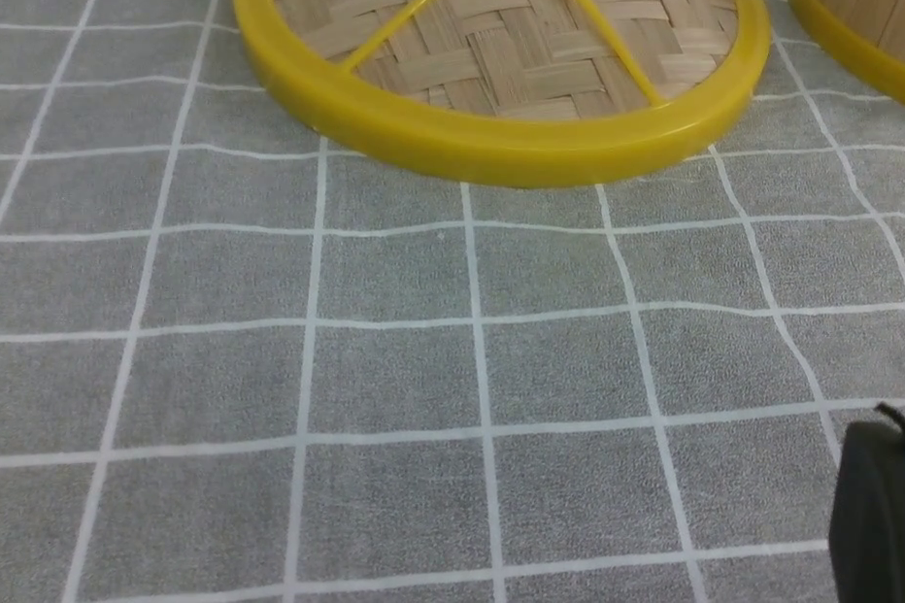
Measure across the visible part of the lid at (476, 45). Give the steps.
Actual size ≈ 20.6 cm
Edge pixels: (247, 45), (769, 45)
Apparent size = 769 - 247 = 522 px
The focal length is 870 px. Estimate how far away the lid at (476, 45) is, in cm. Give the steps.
Depth = focal length * actual size / apparent size = 870 * 20.6 / 522 = 34.3 cm
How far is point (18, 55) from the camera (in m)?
0.323
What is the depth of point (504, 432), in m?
0.233
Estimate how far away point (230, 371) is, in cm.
23.7
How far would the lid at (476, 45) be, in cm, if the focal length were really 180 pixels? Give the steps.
Depth = focal length * actual size / apparent size = 180 * 20.6 / 522 = 7.1 cm
